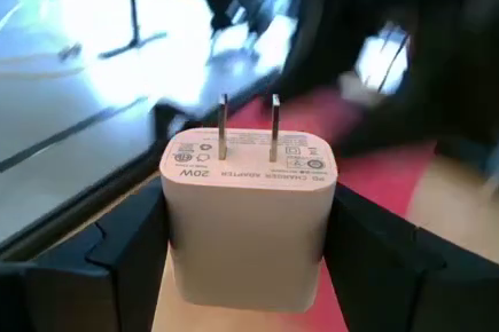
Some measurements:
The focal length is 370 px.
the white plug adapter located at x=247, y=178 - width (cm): 3.8
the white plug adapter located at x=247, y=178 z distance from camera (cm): 8.5
